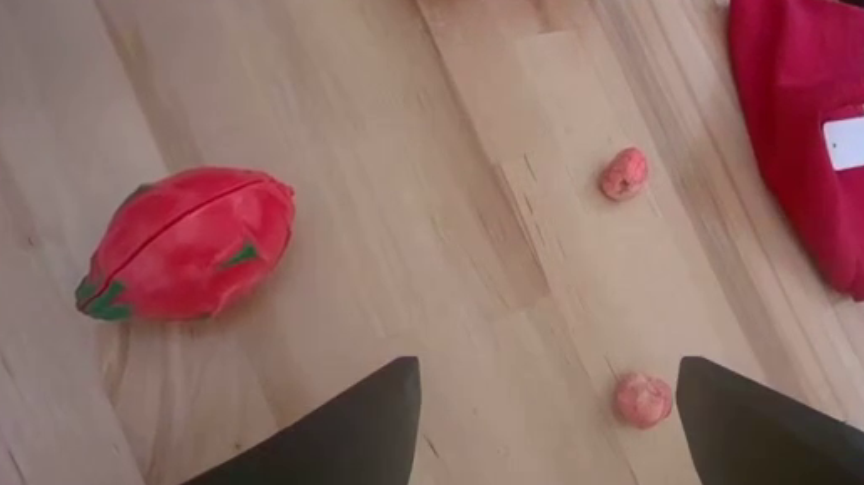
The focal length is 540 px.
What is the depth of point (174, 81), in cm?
22.3
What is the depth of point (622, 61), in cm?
33.5
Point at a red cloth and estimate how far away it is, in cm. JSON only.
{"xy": [806, 66], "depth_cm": 35.2}
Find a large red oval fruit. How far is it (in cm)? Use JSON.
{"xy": [196, 236], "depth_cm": 17.2}
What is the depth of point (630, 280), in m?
0.300
